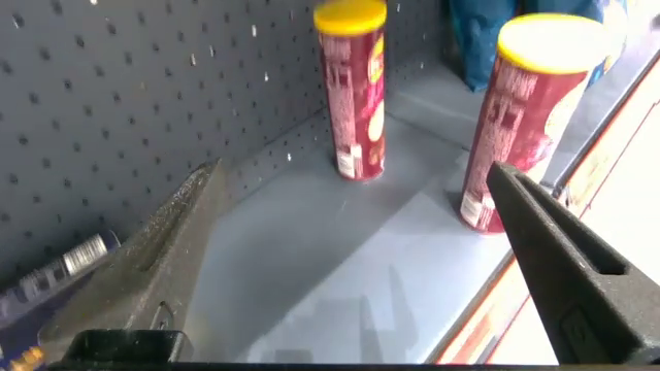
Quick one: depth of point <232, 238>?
40.3 centimetres
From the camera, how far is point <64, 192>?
29.3 centimetres
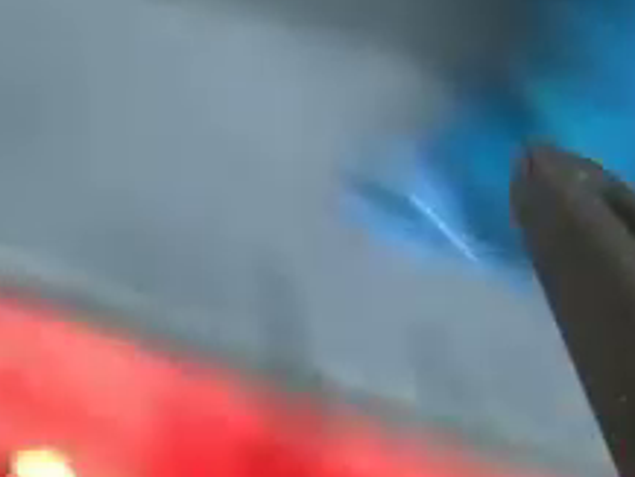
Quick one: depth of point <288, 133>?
27.4 centimetres
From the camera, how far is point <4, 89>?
25.5 centimetres
